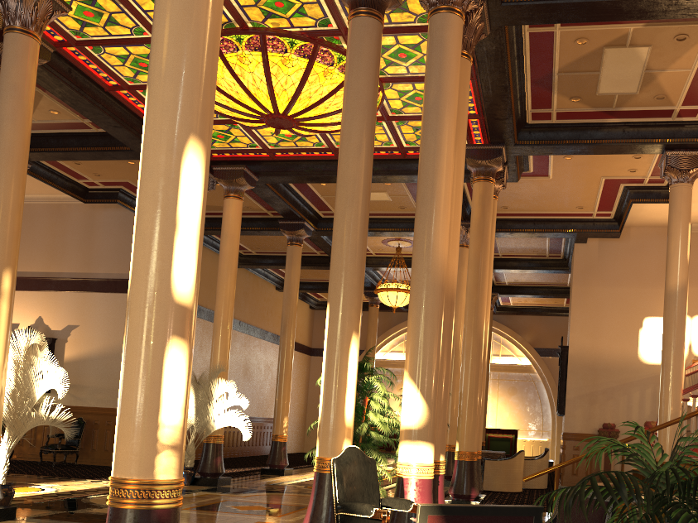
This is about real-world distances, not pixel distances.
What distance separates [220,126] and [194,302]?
961cm

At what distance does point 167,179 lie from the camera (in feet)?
12.8

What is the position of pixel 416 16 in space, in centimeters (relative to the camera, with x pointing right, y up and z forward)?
(80, 290, 926)

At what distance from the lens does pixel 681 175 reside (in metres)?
11.5

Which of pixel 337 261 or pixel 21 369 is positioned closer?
pixel 337 261

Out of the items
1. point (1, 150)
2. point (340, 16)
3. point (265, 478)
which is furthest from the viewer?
point (265, 478)

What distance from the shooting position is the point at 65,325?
17.6 m

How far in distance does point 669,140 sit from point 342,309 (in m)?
6.98

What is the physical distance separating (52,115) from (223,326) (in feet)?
14.8

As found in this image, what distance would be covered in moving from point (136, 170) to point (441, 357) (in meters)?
10.2

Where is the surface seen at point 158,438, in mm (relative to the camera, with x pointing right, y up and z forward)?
(-948, -889, 3634)

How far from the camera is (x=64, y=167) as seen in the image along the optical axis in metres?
16.0

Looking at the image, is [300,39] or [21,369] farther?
[300,39]

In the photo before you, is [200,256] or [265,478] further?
[265,478]

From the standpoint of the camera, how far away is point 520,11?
841 cm

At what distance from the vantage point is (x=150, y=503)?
11.6ft

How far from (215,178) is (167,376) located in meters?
10.8

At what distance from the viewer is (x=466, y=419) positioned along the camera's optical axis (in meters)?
11.2

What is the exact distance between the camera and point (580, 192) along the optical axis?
1471 centimetres

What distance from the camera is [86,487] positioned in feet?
38.6

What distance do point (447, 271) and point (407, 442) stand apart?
6.64 ft

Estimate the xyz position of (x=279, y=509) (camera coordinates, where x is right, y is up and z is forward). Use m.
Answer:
(-0.96, -3.47, 9.86)

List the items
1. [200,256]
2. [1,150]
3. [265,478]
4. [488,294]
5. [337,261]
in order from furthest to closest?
[265,478]
[488,294]
[1,150]
[337,261]
[200,256]
